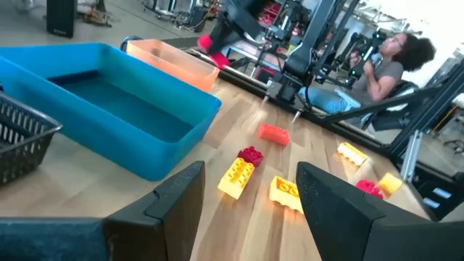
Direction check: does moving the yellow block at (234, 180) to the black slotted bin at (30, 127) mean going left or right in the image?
left
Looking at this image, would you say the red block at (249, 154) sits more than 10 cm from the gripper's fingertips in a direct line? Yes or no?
Yes.
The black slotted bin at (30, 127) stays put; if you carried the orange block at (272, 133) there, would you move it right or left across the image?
left
